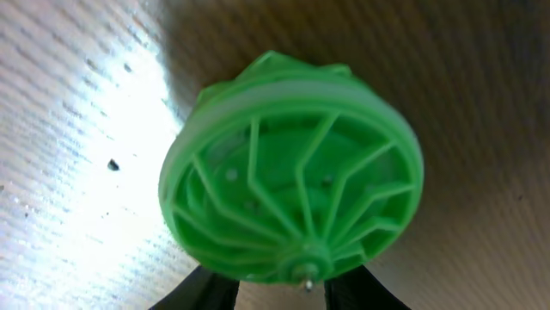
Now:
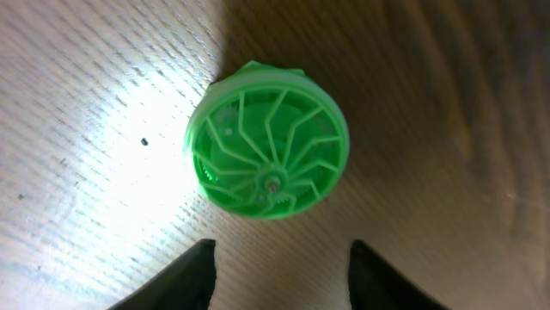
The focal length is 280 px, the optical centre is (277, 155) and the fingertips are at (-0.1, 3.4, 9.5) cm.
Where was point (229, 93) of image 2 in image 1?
[234, 117]
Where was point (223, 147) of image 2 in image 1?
[222, 206]
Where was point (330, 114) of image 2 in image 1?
[404, 152]
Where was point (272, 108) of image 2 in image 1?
[310, 145]
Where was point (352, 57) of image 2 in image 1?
[427, 46]
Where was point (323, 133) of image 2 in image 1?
[388, 179]
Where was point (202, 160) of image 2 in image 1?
[187, 220]
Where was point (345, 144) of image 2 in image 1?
[418, 191]
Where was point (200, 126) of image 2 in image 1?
[183, 170]
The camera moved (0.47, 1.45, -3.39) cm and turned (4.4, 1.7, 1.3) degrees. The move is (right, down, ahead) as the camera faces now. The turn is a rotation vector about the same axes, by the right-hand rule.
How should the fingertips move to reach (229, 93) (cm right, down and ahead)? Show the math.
Match in image 1: (234, 117)
Lens distortion: small
Without the rotation = (234, 117) rotated by (-4.4, -1.7, -1.3) degrees = (225, 140)
Disparity in y = 140 - 93 = 47 px
Pixels from centre = 140 - 155 = -15 px
Depth = (focal length * move down - pixels from centre * move ahead) / disparity = (280 * 1.45 - (-15) * (-3.39)) / 47 = (406 - 50.85) / 47 = 355.15 / 47 = 7.6 cm
Right of the camera = (x - centre x) * depth / focal length = (229 - 277) * 7.6 / 280 = -1.3 cm
Down from the camera = (y - centre y) * depth / focal length = (93 - 155) * 7.6 / 280 = -1.7 cm
Offset = (right, down, depth) - fingertips = (-1.3, -1.7, 7.6) - (-0.1, 3.4, 9.5) = (-1.2, -5.1, -1.9) cm
Between the fingers? no
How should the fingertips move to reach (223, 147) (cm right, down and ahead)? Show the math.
Match in image 1: (222, 206)
Lens distortion: small
Without the rotation = (222, 206) rotated by (-4.4, -1.7, -1.3) degrees = (214, 230)
Disparity in y = 230 - 147 = 83 px
Pixels from centre = 230 - 155 = 75 px
Depth = (focal length * move down - pixels from centre * move ahead) / disparity = (280 * 1.45 - 75 * (-3.39)) / 83 = (406 - (-254.25)) / 83 = 660.25 / 83 = 8.0 cm
Right of the camera = (x - centre x) * depth / focal length = (223 - 277) * 8.0 / 280 = -1.5 cm
Down from the camera = (y - centre y) * depth / focal length = (147 - 155) * 8.0 / 280 = -0.2 cm
Offset = (right, down, depth) - fingertips = (-1.5, -0.2, 8.0) - (-0.1, 3.4, 9.5) = (-1.4, -3.6, -1.5) cm
Between the fingers? no
